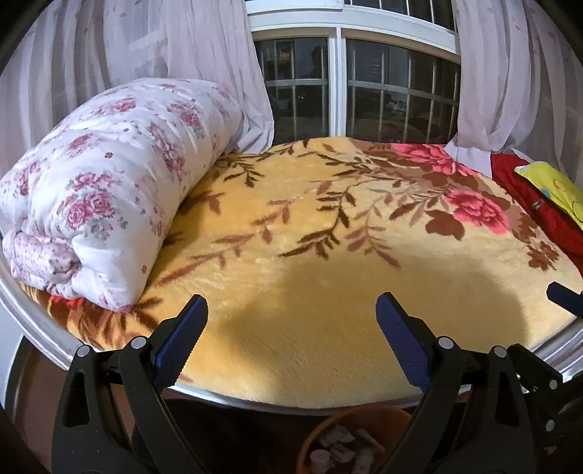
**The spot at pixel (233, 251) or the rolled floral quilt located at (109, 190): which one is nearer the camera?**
the rolled floral quilt located at (109, 190)

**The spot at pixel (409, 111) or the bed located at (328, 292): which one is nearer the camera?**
the bed located at (328, 292)

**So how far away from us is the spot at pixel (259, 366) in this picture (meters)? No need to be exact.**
0.18 meters

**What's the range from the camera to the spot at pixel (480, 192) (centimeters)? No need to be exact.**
46 centimeters

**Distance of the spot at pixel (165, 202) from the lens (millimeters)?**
283 millimeters

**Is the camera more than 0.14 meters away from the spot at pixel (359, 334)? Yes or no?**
yes

